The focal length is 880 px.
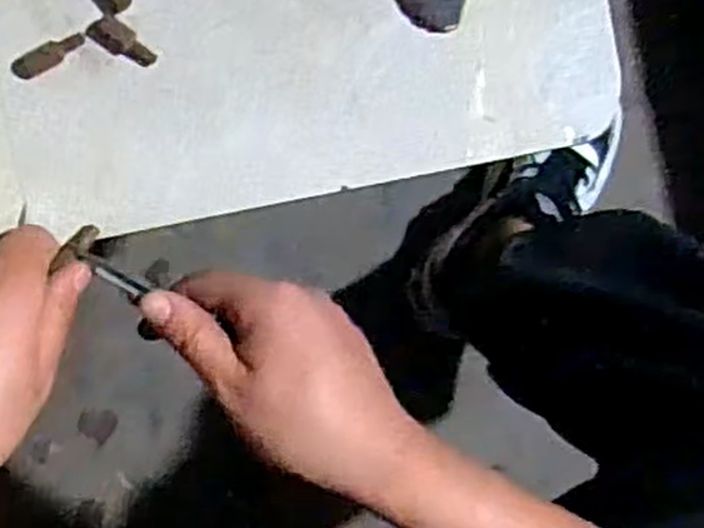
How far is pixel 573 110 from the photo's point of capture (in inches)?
16.57

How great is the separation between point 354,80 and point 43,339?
0.597ft

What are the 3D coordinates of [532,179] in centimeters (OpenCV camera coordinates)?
(15.5, -7.3, 77.9)

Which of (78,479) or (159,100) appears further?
(78,479)

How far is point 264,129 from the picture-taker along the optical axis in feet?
1.343

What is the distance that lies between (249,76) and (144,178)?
68mm

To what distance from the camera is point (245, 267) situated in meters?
0.840

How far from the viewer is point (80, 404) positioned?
84.0 centimetres

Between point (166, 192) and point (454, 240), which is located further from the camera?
point (454, 240)

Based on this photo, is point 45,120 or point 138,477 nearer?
point 45,120

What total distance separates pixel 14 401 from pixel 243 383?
92 mm

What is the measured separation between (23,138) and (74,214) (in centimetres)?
4.2

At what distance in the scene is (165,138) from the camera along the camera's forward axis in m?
0.405

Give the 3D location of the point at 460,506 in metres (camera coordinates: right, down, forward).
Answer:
(0.043, 0.096, 0.352)

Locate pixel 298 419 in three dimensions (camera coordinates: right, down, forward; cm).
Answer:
(-2.2, 6.4, 35.7)

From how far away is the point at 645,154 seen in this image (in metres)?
0.880

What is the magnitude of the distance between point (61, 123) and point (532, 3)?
8.87 inches

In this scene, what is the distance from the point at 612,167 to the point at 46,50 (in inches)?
23.19

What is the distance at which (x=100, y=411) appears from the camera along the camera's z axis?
843mm

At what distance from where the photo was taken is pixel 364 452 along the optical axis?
0.356m

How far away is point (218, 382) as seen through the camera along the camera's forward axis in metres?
0.368
